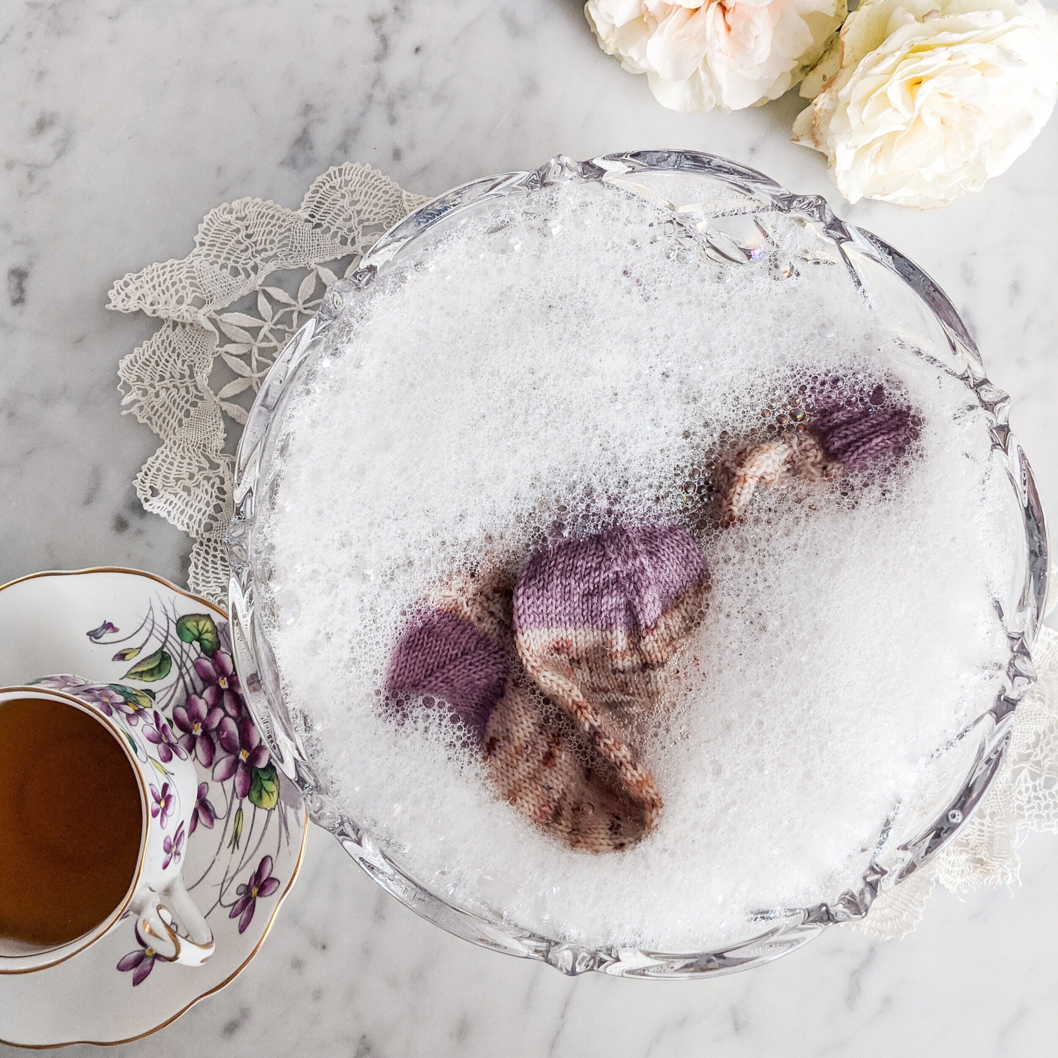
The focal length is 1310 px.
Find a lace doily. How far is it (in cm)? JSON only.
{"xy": [249, 334], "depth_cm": 39.6}
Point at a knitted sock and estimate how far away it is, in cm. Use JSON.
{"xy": [610, 633], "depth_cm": 38.9}
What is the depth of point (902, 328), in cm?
38.2
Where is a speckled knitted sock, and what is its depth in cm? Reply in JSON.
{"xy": [522, 723], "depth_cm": 38.4}
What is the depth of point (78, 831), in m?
0.368
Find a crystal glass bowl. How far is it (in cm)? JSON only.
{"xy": [729, 240], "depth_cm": 38.1}
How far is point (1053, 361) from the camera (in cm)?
42.1
